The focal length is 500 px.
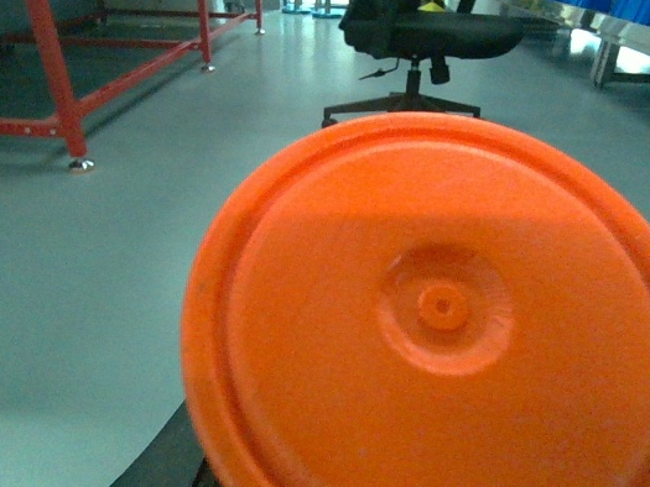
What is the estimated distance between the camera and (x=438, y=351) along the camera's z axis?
6.7 centimetres

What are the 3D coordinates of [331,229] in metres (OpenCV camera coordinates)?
(0.001, -0.002, 0.068)

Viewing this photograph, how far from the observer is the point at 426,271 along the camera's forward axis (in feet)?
0.226

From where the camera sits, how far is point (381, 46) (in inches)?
59.57

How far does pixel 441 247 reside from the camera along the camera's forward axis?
0.224 ft

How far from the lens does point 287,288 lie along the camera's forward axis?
0.068 meters

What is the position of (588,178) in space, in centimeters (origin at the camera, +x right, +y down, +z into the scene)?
(3.6, -0.9, 6.7)

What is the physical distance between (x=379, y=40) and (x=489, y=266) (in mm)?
1575

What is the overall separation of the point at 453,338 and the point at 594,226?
24 millimetres

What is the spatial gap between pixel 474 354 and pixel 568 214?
0.022m

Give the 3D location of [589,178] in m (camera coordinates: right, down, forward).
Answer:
(0.036, -0.009, 0.067)

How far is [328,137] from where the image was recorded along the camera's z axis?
6.9cm

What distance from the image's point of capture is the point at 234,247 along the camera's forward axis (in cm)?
6.7

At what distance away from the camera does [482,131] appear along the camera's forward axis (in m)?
0.067

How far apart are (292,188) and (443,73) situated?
5.886 feet

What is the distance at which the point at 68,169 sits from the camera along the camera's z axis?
1.592m
